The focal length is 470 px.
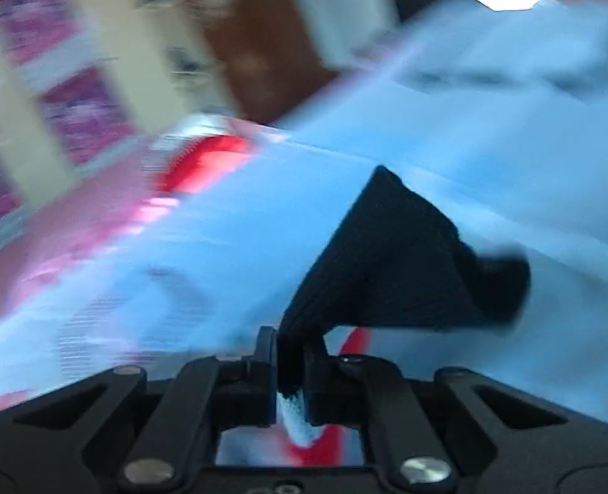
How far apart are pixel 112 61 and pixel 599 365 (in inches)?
107.82

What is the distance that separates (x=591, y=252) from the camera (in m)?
0.197

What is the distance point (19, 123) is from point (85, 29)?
64.3 cm

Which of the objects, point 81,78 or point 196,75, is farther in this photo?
point 196,75

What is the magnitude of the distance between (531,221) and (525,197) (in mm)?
24

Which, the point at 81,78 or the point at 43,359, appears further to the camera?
the point at 81,78

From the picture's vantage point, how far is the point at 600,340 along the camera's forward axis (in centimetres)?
16.1

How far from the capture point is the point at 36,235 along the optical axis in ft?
5.531

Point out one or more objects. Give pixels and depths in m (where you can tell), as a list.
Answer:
- bedcover (585, 190): 0.230 m
- sweater (395, 258)

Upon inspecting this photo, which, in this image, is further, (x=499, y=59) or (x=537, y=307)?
(x=499, y=59)

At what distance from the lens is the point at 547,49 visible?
38.1 cm

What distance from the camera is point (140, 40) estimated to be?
94.49 inches

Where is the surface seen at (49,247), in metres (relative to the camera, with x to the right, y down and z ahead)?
(-0.863, 0.007, 1.436)

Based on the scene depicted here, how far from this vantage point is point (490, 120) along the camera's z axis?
336 mm

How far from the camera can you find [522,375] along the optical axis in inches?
6.49

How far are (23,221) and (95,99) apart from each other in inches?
32.15

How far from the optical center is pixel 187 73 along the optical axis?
9.702ft

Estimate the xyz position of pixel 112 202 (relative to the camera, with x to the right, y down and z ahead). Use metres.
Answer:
(-0.655, -0.149, 1.520)
